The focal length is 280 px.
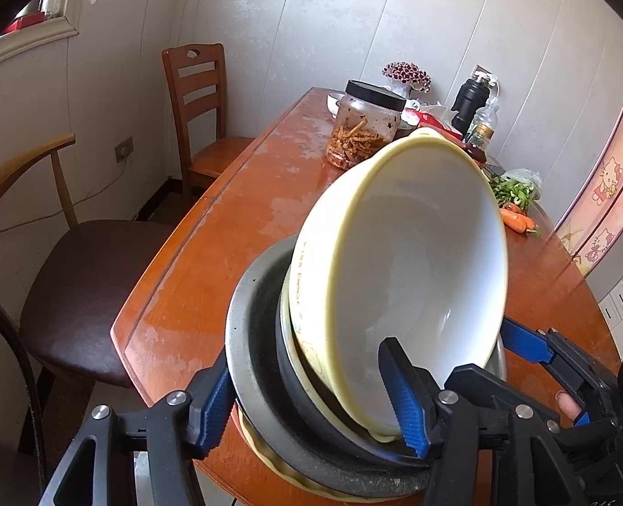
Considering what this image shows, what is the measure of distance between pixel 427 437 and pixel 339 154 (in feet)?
1.327

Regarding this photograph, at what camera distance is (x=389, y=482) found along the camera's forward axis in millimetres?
76

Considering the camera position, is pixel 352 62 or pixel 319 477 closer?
pixel 319 477

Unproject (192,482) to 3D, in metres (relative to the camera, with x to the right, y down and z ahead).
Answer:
(-0.028, 0.053, 0.043)

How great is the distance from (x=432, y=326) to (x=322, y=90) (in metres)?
1.043

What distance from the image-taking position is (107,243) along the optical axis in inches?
22.92

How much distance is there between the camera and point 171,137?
46.88 inches

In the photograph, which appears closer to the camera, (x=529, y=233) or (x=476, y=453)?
(x=476, y=453)

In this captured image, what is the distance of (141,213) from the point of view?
1.174 metres

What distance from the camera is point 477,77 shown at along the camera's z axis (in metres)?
0.612

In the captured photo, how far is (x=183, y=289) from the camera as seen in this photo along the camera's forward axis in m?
0.201

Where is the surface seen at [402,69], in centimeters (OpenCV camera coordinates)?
(35.0, -72.3, 85.8)

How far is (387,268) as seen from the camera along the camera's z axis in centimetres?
13.3

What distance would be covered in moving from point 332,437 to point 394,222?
97 millimetres

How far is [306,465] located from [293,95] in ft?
4.243

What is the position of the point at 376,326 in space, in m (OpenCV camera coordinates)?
(0.033, 0.037, 0.133)

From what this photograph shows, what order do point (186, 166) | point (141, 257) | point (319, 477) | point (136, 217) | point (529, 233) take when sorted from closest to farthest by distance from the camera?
point (319, 477)
point (529, 233)
point (141, 257)
point (186, 166)
point (136, 217)

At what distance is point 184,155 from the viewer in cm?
91.7

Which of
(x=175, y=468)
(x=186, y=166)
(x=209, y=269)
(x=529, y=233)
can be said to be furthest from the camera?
(x=186, y=166)

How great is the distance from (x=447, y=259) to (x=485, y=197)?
41mm

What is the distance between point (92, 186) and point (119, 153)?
19.1 centimetres

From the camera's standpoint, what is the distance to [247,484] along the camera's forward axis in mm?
112

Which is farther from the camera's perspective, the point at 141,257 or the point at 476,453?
the point at 141,257
